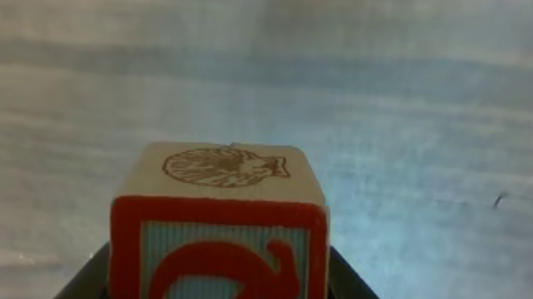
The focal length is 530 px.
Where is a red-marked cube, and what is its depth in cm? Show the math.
Location: (218, 209)
Edges: (111, 259), (327, 259)
Apparent size = 327 - 111 = 216 px
Physical size ~ 3.0 cm
Distance = focal length * physical size / apparent size = 530 * 3.0 / 216 = 7.4 cm
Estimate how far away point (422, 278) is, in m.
0.18
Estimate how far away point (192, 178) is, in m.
0.08
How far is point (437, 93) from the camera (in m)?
0.16
